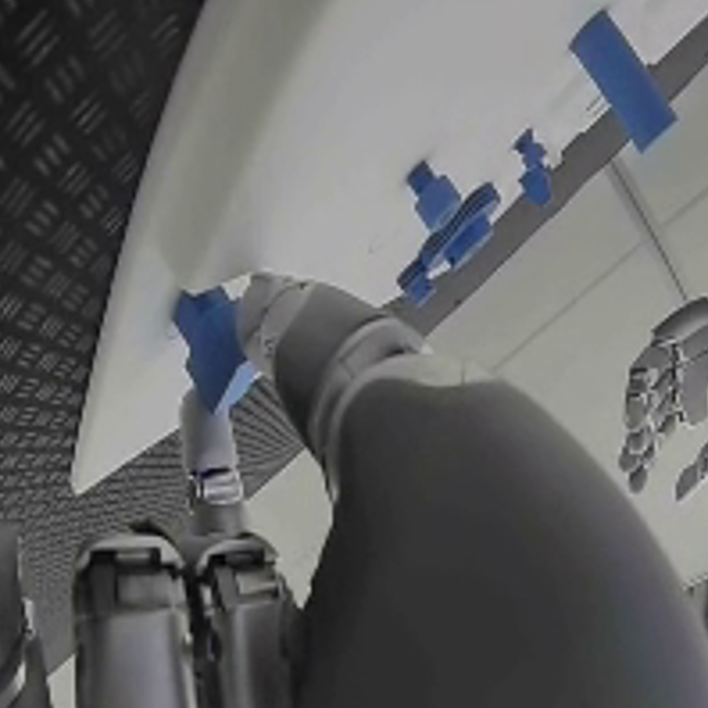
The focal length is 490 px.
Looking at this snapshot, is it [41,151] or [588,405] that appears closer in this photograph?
[41,151]

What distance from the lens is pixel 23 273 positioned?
0.079 metres

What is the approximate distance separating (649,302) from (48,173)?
1.671 m

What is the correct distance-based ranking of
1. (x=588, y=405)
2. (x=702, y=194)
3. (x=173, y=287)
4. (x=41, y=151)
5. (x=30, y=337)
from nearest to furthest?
(x=41, y=151)
(x=30, y=337)
(x=173, y=287)
(x=702, y=194)
(x=588, y=405)

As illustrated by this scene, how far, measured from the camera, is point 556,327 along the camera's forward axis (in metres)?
1.569

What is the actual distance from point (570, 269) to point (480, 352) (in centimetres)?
38.9

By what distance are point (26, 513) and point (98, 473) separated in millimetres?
32

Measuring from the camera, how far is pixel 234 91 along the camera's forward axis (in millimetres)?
78

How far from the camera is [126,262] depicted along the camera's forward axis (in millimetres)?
99

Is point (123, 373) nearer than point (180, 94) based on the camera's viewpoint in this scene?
No

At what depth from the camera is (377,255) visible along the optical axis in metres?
0.227

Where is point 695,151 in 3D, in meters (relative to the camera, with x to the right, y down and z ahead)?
(0.969, -0.515, 1.187)

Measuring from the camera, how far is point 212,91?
78 millimetres

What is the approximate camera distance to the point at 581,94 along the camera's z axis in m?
0.239

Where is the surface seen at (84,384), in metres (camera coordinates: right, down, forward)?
(-0.078, 0.004, 0.127)

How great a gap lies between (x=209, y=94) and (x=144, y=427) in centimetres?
13.5

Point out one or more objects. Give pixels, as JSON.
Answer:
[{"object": "small blue peg", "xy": [209, 341]}]

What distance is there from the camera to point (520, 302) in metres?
1.614
